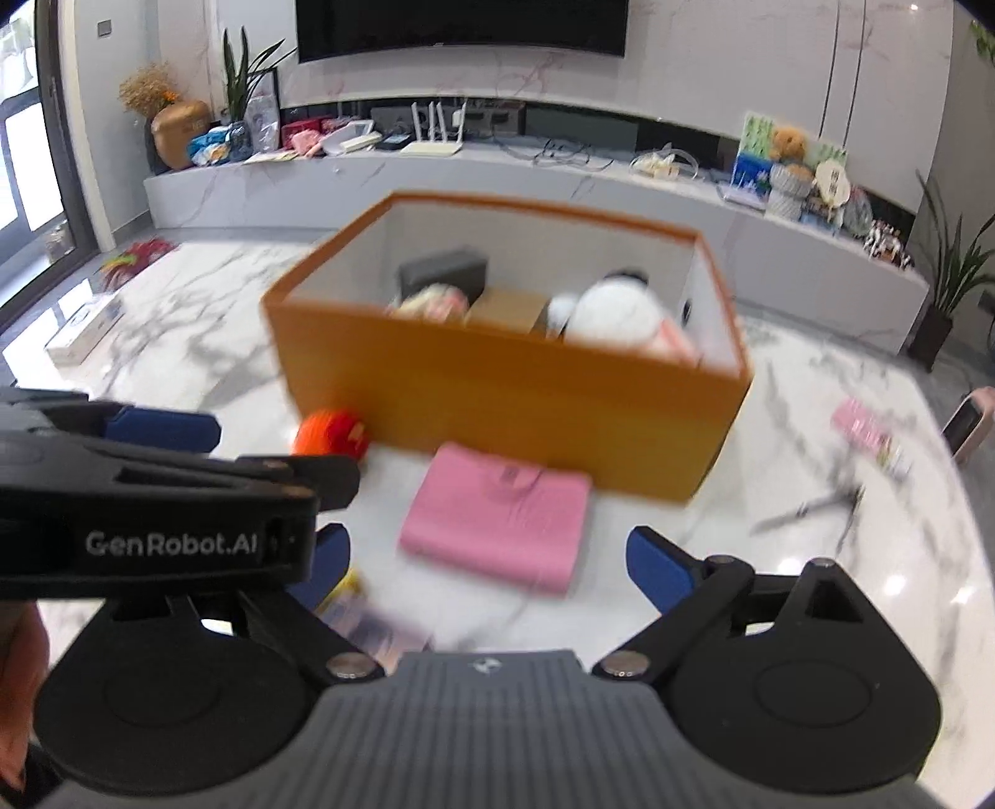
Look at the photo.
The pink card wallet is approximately 4.0 inches in width.
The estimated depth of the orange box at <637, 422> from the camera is 10.1 inches.
